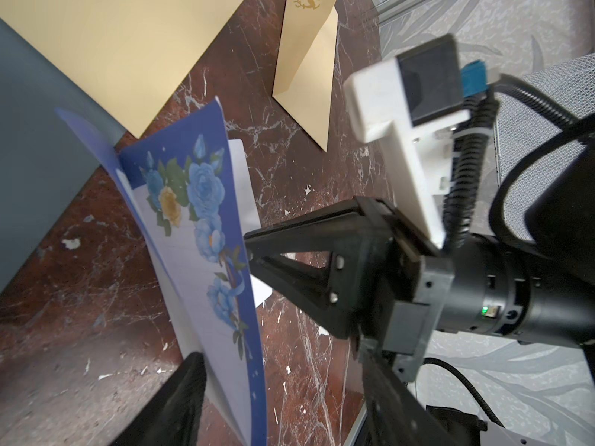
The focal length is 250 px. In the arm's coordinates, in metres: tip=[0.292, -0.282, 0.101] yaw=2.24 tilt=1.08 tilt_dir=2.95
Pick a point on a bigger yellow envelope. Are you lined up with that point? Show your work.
Bigger yellow envelope: at (126, 48)
Where the gripper would land, going straight down: (160, 328)
Offset right in the picture ≈ -0.033 m
Offset up in the picture ≈ 0.144 m
Picture right, in the arm's axes = (cos(yaw), sin(yaw)) = (cos(2.24), sin(2.24)) = (-0.620, 0.784)
Picture up, in the arm's axes = (-sin(yaw), cos(yaw)) = (-0.784, -0.620)
Move = offset right × picture right + offset up × picture up = -0.033 × (-0.620, 0.784) + 0.144 × (-0.784, -0.620) = (-0.092, -0.115) m
Target = tip + move = (0.292, -0.282) + (-0.092, -0.115) = (0.200, -0.397) m
Length of the move = √((-0.092)² + (-0.115)²) = 0.147 m
Lined up (within 0.02 m)? 0.147 ≥ 0.02, so no
